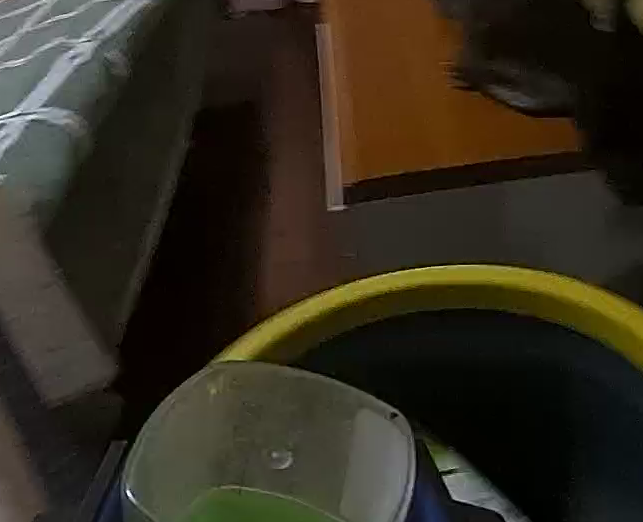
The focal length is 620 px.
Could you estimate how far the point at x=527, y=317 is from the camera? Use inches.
about 10.2 in

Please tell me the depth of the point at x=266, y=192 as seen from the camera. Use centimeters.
about 172.7 cm

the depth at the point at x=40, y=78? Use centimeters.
about 99.3 cm

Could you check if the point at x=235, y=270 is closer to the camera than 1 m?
nope

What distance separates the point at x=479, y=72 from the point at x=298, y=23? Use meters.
about 2.214 m

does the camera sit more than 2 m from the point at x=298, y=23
yep

